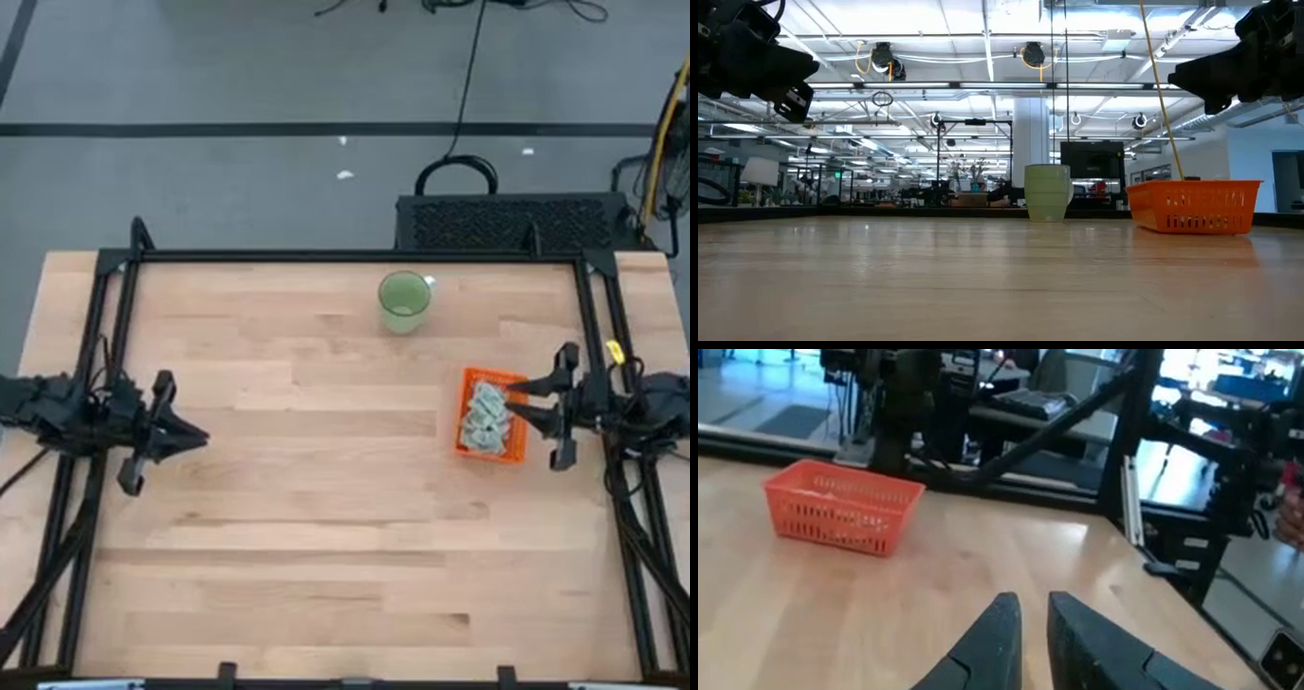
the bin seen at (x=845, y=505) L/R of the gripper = left
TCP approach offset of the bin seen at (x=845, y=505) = 36.0 cm
